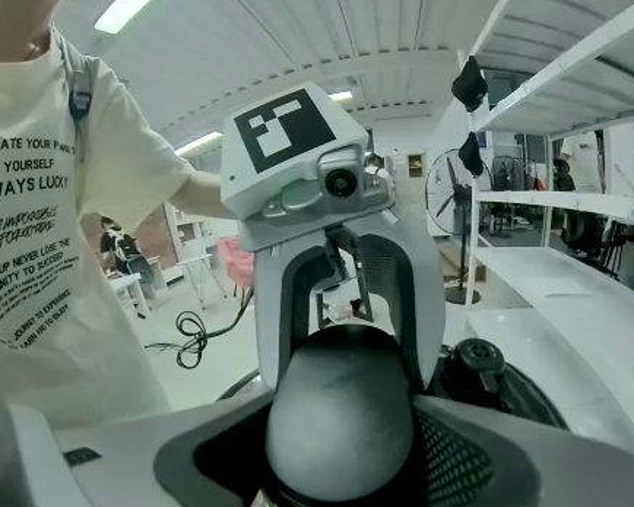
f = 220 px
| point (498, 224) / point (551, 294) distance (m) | 4.28 |
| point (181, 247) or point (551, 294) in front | point (551, 294) |
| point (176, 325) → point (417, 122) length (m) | 5.39 |
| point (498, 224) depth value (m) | 3.70 |
